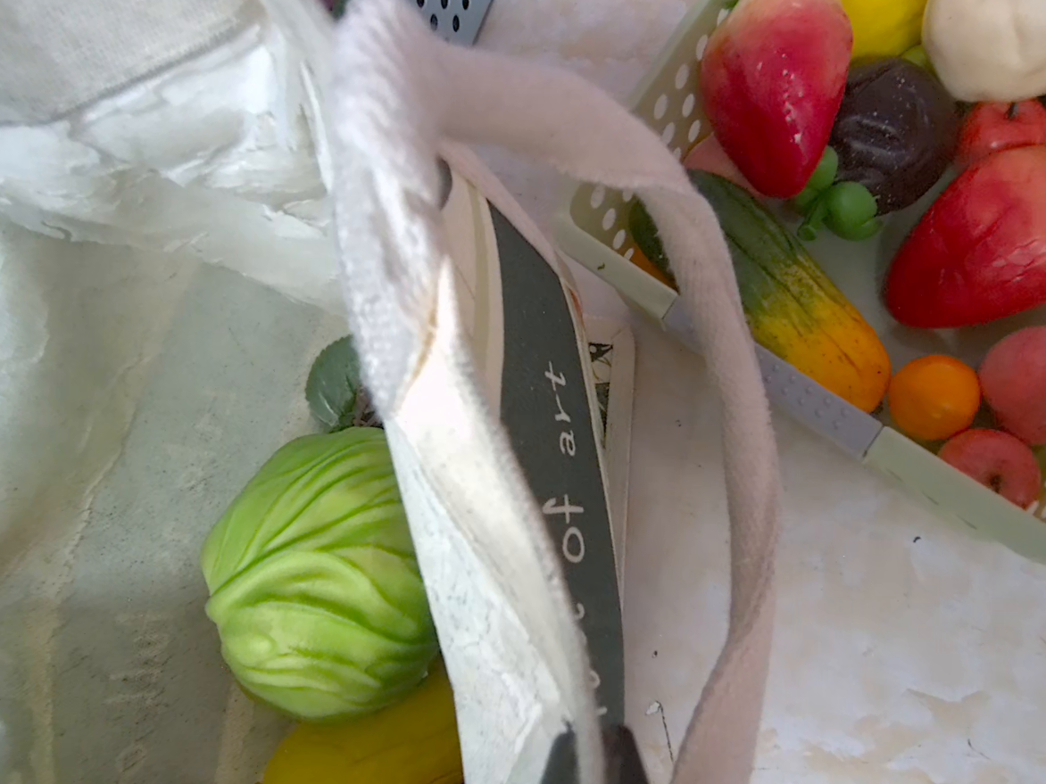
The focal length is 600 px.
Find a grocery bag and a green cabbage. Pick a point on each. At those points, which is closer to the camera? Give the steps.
Grocery bag: pixel (109, 176), depth ≈ 13.3 cm
Green cabbage: pixel (317, 607), depth ≈ 19.0 cm
Comparison: 13.3 < 19.0
Closer to the camera: grocery bag
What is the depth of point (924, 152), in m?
0.237
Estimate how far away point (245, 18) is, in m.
0.099
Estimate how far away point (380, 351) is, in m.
0.078
